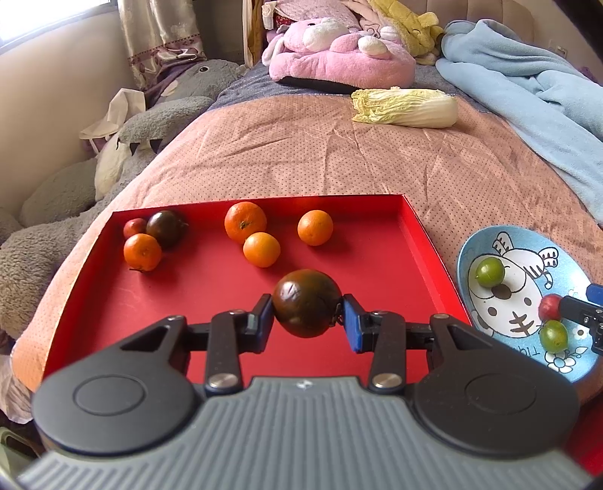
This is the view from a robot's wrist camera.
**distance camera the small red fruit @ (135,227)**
The depth is 255 mm.

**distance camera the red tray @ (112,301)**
The depth is 216 mm.

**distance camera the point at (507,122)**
The depth is 528 mm.

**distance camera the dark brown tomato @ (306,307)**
The depth is 128 mm.

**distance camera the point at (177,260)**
The depth is 258 mm.

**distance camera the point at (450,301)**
The depth is 203 mm.

